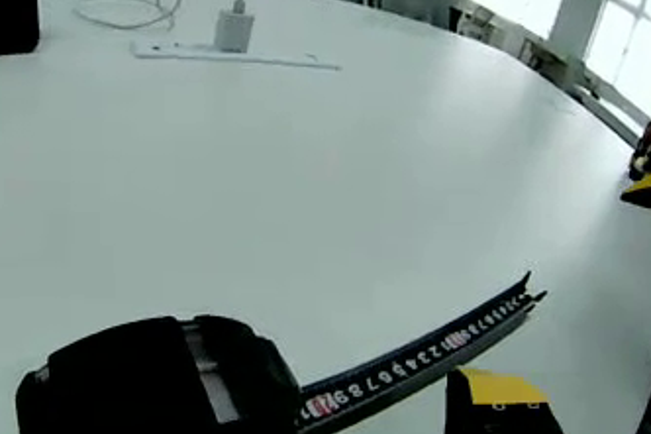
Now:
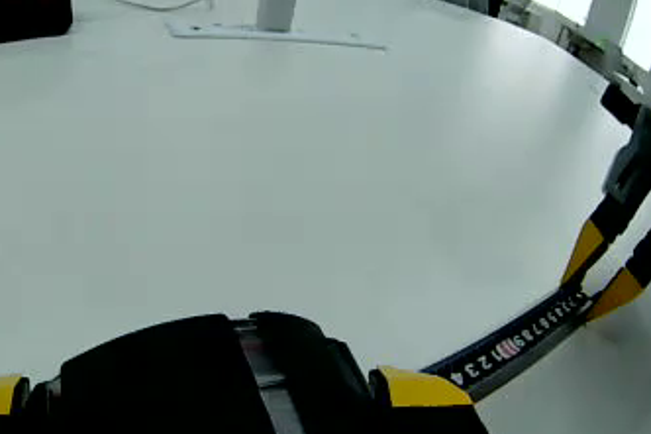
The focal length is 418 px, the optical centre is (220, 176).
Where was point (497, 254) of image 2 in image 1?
[440, 266]
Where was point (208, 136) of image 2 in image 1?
[168, 156]
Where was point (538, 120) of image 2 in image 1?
[491, 136]
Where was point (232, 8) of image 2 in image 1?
[192, 28]
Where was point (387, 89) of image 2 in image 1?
[341, 108]
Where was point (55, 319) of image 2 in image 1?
[30, 326]
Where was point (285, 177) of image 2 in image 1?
[238, 196]
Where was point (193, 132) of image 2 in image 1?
[153, 152]
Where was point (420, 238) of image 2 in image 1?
[365, 252]
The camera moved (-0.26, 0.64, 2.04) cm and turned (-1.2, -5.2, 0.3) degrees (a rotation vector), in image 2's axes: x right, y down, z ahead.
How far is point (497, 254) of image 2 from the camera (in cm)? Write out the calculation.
In image 1: (440, 266)
Lens distortion: too large to triangulate
Depth by eye ≈ 22.7 cm
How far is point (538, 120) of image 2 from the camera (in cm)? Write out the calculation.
In image 1: (491, 136)
Lens distortion: too large to triangulate
Depth by eye ≈ 44.7 cm
